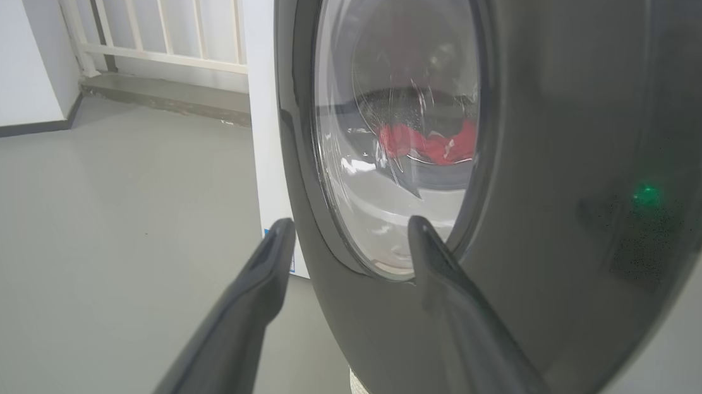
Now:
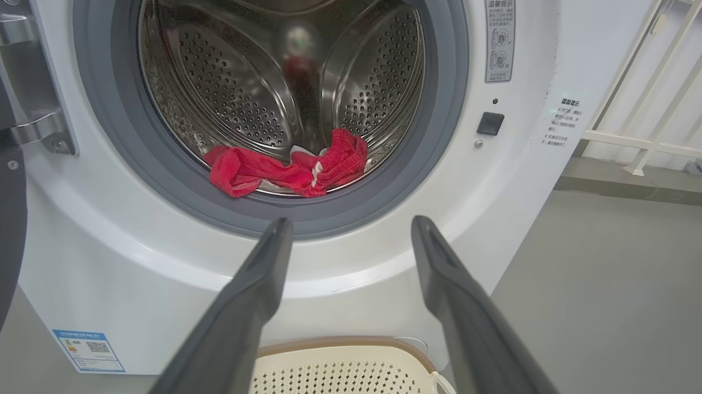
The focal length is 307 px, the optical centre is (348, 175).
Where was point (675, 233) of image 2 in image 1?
out of view
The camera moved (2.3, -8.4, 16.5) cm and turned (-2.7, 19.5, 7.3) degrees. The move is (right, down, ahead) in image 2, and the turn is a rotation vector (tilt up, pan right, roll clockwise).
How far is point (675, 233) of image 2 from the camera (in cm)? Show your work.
In image 1: out of view, so can't triangulate
Depth by eye: about 103.3 cm
